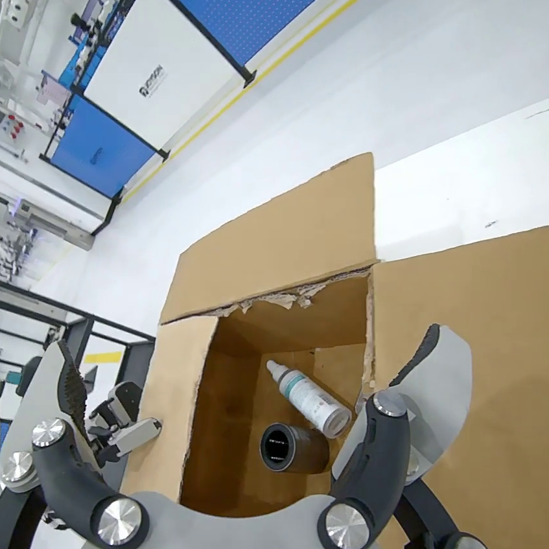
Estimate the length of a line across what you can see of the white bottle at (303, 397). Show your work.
Real size ≈ 4.0 cm
Edges: (295, 407), (316, 383)
Size in pixels = √((316 − 295)² + (407 − 383)²) = 32 px
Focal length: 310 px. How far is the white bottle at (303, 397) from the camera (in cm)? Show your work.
Depth = focal length × real size ÷ size in pixels = 310 × 4.0 ÷ 32 = 38.8 cm
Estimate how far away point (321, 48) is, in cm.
210.7
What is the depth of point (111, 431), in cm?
38.4
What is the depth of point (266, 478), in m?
0.419
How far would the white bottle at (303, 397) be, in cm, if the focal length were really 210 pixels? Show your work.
Depth = focal length × real size ÷ size in pixels = 210 × 4.0 ÷ 32 = 26.2 cm
